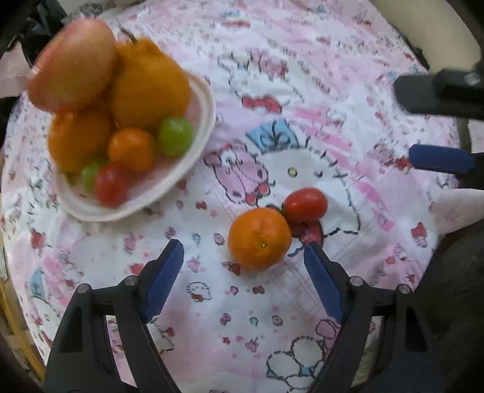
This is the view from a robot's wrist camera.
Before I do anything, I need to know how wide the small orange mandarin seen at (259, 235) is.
approx. 43 mm
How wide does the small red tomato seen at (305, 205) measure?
approx. 26 mm
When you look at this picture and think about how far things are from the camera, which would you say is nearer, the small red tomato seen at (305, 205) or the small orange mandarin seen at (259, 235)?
the small orange mandarin
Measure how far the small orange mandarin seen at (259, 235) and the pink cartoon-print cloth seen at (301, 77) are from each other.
approx. 216 mm
